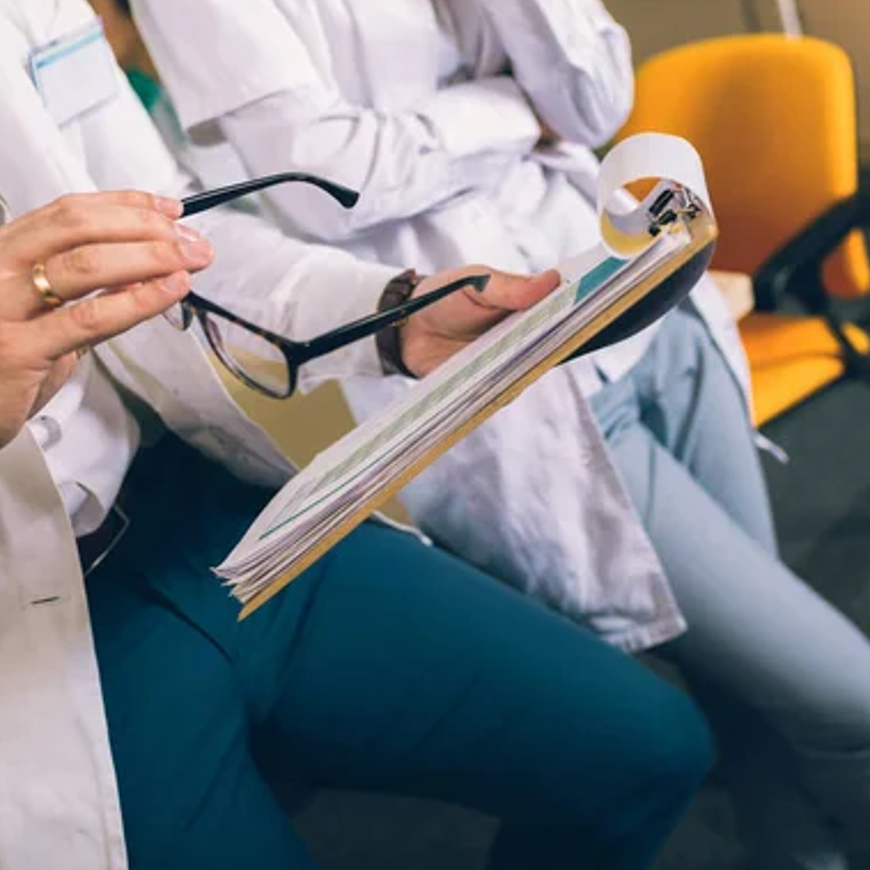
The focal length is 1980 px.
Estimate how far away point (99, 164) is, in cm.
116.2
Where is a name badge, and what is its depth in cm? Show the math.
Position in the image: (74, 72)
Edge pixels: (51, 115), (102, 28)
Span in pixels = sqrt((102 - 51)^2 + (115 - 28)^2) = 101 px
True span ≈ 5.8 cm
Distance from the camera = focal length * true span / span in pixels = 1980 * 5.8 / 101 = 113.7 cm
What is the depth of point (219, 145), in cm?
132.8
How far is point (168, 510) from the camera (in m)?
1.10
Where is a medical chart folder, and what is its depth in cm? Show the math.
Position in the image: (499, 363)
Edge pixels: (232, 593), (701, 184)
Span in pixels = sqrt((701 - 232)^2 + (593 - 184)^2) = 622 px
True span ≈ 28.1 cm
Distance from the camera = focal length * true span / span in pixels = 1980 * 28.1 / 622 = 89.5 cm
